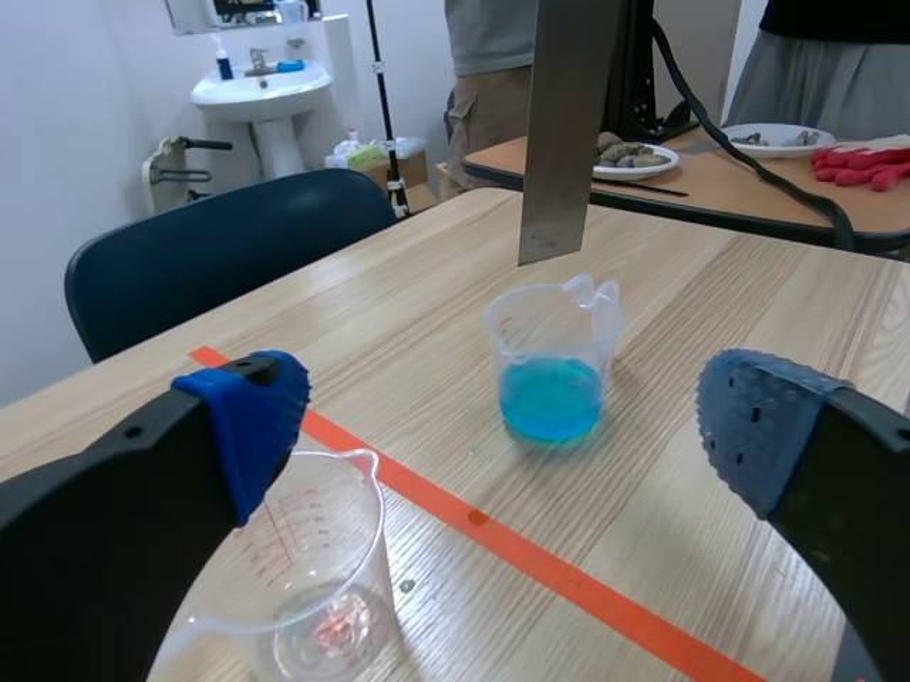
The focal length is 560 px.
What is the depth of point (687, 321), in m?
0.51
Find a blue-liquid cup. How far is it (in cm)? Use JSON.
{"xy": [555, 333], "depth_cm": 42.9}
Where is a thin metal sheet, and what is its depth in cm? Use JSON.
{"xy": [576, 29], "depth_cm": 26.5}
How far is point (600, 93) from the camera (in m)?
0.28
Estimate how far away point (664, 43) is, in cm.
99.4
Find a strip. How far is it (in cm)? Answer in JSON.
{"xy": [684, 652], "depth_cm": 26.8}
